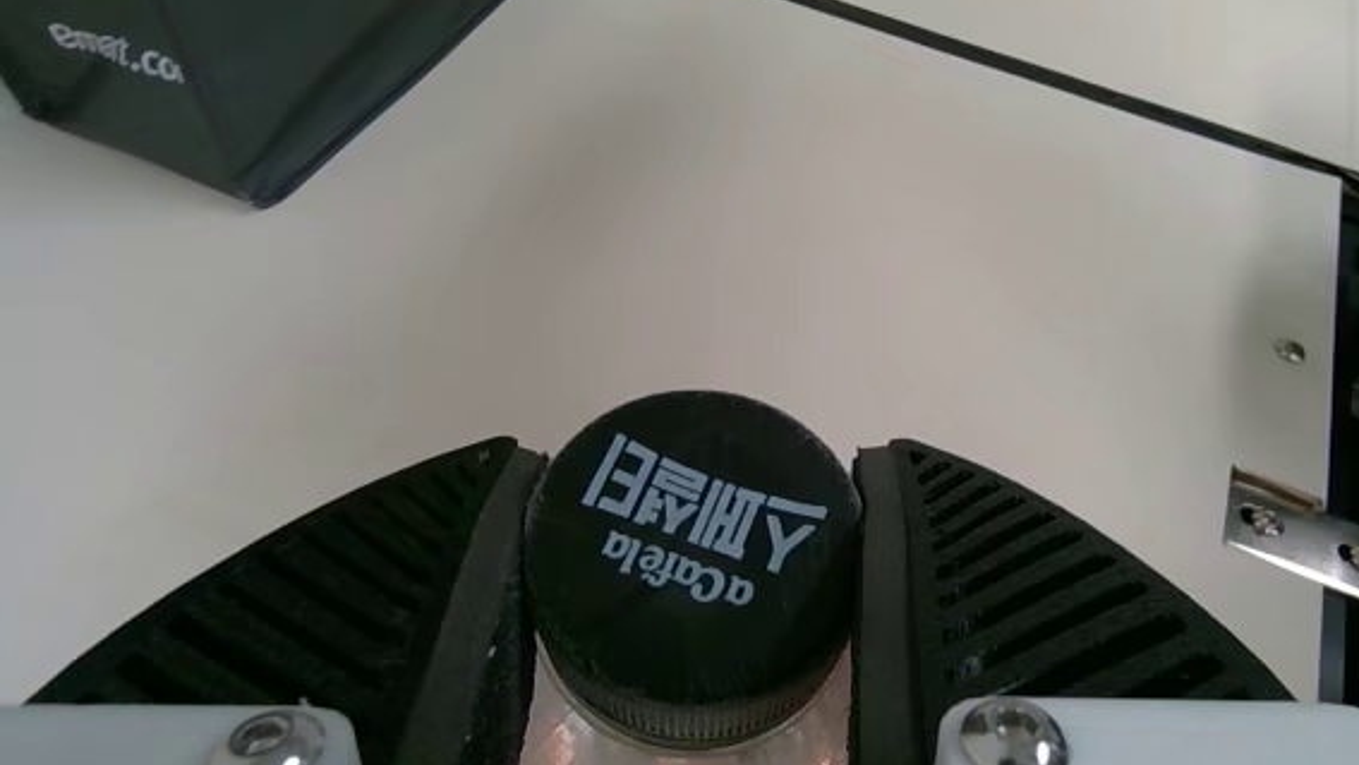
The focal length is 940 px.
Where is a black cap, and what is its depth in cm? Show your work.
Position in the image: (689, 557)
Endpoints: (692, 392), (692, 744)
Size in pixels = 744 − 392 = 352 px
Physical size ≈ 4.1 cm
Distance = focal length × physical size ÷ size in pixels = 940 × 4.1 ÷ 352 = 10.9 cm
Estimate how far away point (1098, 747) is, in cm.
6.7
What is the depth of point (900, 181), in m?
0.466
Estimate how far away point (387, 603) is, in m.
0.091
